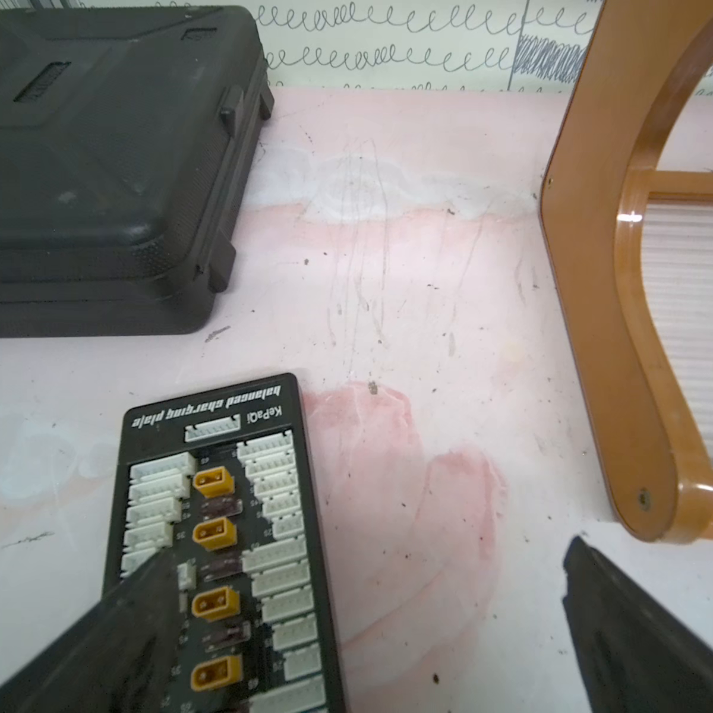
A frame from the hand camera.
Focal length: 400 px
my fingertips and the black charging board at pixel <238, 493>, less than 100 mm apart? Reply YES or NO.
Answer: YES
